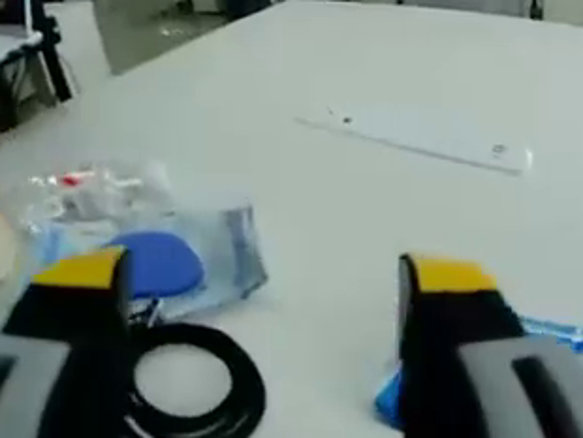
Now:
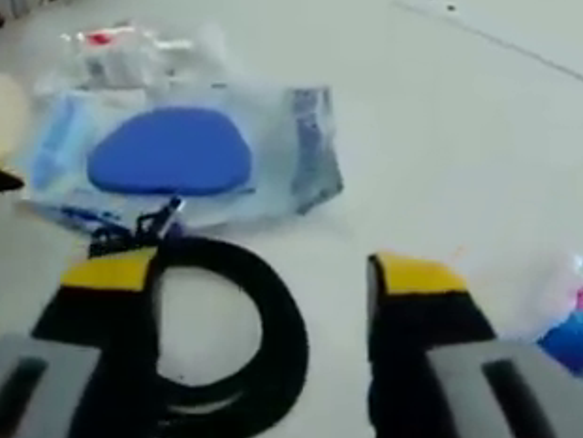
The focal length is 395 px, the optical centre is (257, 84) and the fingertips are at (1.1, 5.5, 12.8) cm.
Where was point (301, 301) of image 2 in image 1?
[253, 357]
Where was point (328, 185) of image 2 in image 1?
[258, 277]
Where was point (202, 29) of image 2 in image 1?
[147, 164]
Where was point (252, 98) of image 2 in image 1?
[196, 221]
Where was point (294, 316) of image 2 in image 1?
[253, 370]
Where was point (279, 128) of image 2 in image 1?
[218, 241]
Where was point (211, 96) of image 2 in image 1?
[164, 223]
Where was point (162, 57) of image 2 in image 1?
[120, 192]
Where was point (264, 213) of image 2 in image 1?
[217, 302]
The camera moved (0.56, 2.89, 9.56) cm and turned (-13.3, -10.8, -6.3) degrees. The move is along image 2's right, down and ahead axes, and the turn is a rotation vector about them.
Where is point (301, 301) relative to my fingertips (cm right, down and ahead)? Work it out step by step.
Same point in image 1: (253, 357)
Lens distortion: too large to triangulate
Estimated depth: about 16.6 cm
Right of the camera: about 2.1 cm
Down from the camera: about 10.2 cm
From the fingertips = (right, down, depth) - fingertips = (2.1, 10.2, 16.6) - (1.1, 5.5, 12.8) = (1.0, 4.7, 3.8) cm
Is that point where the fingertips would close? no
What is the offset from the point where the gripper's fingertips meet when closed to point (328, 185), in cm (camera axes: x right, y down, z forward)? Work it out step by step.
Same point in image 1: (258, 277)
Lens distortion: too large to triangulate
Estimated depth: about 19.1 cm
Right of the camera = (x - centre x) * depth / focal length = (328 - 257) * 19.1 / 395 = 3.4 cm
Down from the camera = (y - centre y) * depth / focal length = (185 - 84) * 19.1 / 395 = 4.9 cm
From the fingertips = (right, down, depth) - fingertips = (3.4, 4.9, 19.1) - (1.1, 5.5, 12.8) = (2.3, -0.6, 6.3) cm
Is that point where the fingertips would close? no
